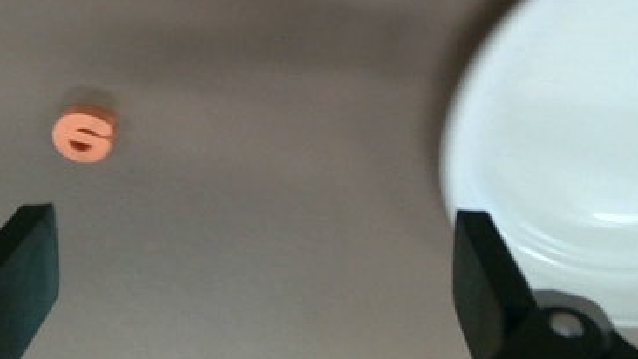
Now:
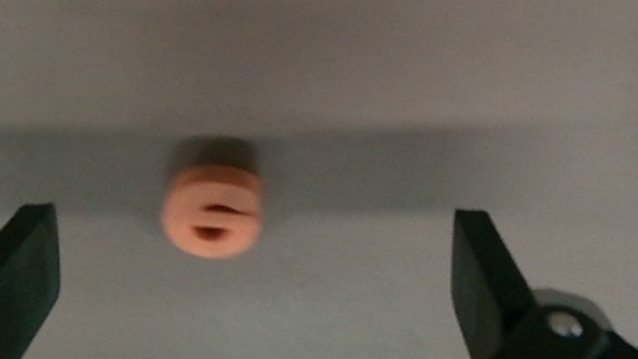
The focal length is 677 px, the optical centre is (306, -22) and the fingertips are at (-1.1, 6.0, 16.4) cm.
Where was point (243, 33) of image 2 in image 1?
[115, 29]
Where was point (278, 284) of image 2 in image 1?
[120, 185]
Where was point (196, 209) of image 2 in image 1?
[73, 130]
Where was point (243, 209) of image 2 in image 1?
[103, 135]
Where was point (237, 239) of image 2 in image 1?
[97, 152]
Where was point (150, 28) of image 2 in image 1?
[60, 18]
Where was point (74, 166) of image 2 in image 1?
[2, 91]
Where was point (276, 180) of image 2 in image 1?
[127, 119]
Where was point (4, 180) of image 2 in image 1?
out of view
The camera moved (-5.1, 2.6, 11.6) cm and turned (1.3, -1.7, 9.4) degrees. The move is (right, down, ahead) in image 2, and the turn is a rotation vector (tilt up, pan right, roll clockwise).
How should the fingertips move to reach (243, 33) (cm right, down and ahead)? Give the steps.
Same point in image 1: (115, 29)
Lens distortion: small
With the camera's turn undone = (115, 29) rotated by (-1.3, 1.7, -9.4) degrees = (148, 73)
Shift in x = 148 - 243 = -95 px
Pixels from centre = 148 - 306 = -158 px
Depth = (focal length · move right - pixels from centre · move ahead) / shift = (677 · (-5.1) - (-158) · 11.6) / (-95) = (-3452.7 - (-1832.8)) / (-95) = -1619.9 / (-95) = 17.1 cm
Right of the camera = (x - centre x) · depth / focal length = (243 - 306) · 17.1 / 677 = -1.6 cm
Down from the camera = (y - centre y) · depth / focal length = (33 - (-22)) · 17.1 / 677 = 1.4 cm
Offset = (right, down, depth) - fingertips = (-1.6, 1.4, 17.1) - (-1.1, 6.0, 16.4) = (-0.5, -4.6, 0.7) cm
Would closing now pinch that exact spot? no
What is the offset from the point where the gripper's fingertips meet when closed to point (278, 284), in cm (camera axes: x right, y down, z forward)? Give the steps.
Same point in image 1: (120, 185)
Lens distortion: small
With the camera's turn undone = (120, 185) rotated by (-1.3, 1.7, -9.4) degrees = (177, 226)
Shift in x = 177 - 278 = -101 px
Pixels from centre = 177 - 306 = -129 px
Depth = (focal length · move right - pixels from centre · move ahead) / shift = (677 · (-5.1) - (-129) · 11.6) / (-101) = (-3452.7 - (-1496.4)) / (-101) = -1956.3 / (-101) = 19.4 cm
Right of the camera = (x - centre x) · depth / focal length = (278 - 306) · 19.4 / 677 = -0.8 cm
Down from the camera = (y - centre y) · depth / focal length = (284 - (-22)) · 19.4 / 677 = 8.8 cm
Offset = (right, down, depth) - fingertips = (-0.8, 8.8, 19.4) - (-1.1, 6.0, 16.4) = (0.3, 2.8, 3.0) cm
Would closing now pinch that exact spot? no
